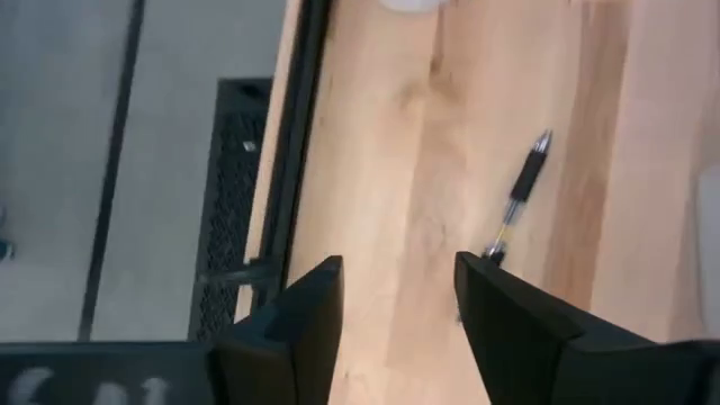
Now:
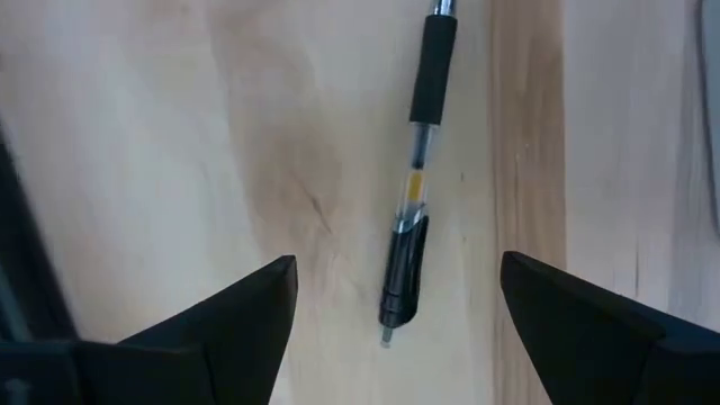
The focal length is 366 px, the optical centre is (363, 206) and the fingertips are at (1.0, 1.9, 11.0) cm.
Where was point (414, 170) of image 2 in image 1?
[505, 224]
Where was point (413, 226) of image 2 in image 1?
[494, 254]
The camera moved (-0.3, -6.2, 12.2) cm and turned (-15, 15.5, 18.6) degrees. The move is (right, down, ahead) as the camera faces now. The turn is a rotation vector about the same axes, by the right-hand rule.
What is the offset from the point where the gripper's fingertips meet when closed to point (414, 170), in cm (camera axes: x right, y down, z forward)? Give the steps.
In image 1: (505, 224)
Lens distortion: small
Without the rotation = (505, 224) rotated by (15, -15.5, -18.6) degrees = (387, 100)
Disparity in y = 100 - 170 = -70 px
Pixels from centre = 100 - 206 = -106 px
Depth = (focal length × move down - pixels from centre × move ahead) / disparity = (366 × (-6.2) - (-106) × 12.2) / (-70) = (-2269.2 - (-1293.2)) / (-70) = -976 / (-70) = 13.9 cm
Right of the camera = (x - centre x) × depth / focal length = (414 - 363) × 13.9 / 366 = 1.9 cm
Down from the camera = (y - centre y) × depth / focal length = (170 - 206) × 13.9 / 366 = -1.4 cm
Offset = (right, down, depth) - fingertips = (1.9, -1.4, 13.9) - (1.0, 1.9, 11.0) = (0.9, -3.3, 2.9) cm
Between the fingers? no
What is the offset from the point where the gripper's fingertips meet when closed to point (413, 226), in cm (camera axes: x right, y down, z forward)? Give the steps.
In image 1: (494, 254)
Lens distortion: small
Without the rotation = (494, 254) rotated by (15, -15.5, -18.6) degrees = (385, 132)
Disparity in y = 132 - 226 = -94 px
Pixels from centre = 132 - 206 = -74 px
Depth = (focal length × move down - pixels from centre × move ahead) / disparity = (366 × (-6.2) - (-74) × 12.2) / (-94) = (-2269.2 - (-902.8)) / (-94) = -1366.4 / (-94) = 14.5 cm
Right of the camera = (x - centre x) × depth / focal length = (413 - 363) × 14.5 / 366 = 2.0 cm
Down from the camera = (y - centre y) × depth / focal length = (226 - 206) × 14.5 / 366 = 0.8 cm
Offset = (right, down, depth) - fingertips = (2.0, 0.8, 14.5) - (1.0, 1.9, 11.0) = (1.0, -1.1, 3.5) cm
Between the fingers? no
